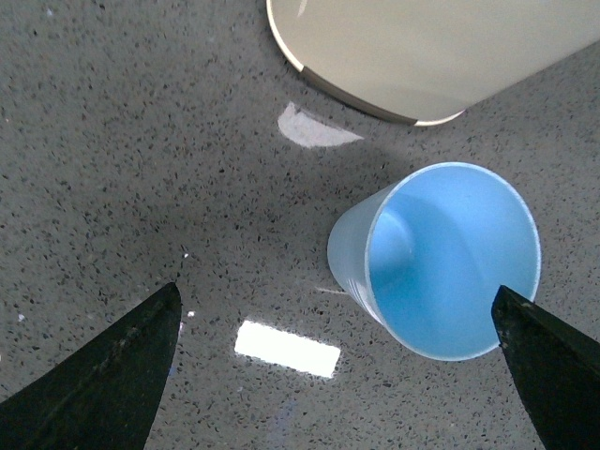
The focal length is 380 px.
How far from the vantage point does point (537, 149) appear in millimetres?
260

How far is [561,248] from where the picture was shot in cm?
26.1

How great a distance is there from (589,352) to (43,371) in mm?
221

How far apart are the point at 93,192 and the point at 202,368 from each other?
4.31 inches

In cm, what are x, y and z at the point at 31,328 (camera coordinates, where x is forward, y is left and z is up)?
(18.4, 13.3, -4.9)

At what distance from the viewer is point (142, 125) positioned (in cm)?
19.8

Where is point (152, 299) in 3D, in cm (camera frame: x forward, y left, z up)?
(9.1, 3.6, -1.7)

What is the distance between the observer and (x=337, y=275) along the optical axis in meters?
0.202

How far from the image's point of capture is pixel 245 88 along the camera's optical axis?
212mm

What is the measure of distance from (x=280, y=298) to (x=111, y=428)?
5.70 inches

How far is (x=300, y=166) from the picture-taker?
0.716ft

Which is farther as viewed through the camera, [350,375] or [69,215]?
[350,375]

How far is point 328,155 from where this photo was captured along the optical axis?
0.222m

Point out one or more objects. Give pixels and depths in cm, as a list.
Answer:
- worktop [112, 112]: 19.5 cm

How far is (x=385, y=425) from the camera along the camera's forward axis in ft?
0.748

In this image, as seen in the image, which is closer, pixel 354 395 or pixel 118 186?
pixel 118 186

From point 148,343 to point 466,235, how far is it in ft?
0.507

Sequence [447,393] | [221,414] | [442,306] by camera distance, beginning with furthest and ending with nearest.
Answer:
[447,393]
[221,414]
[442,306]
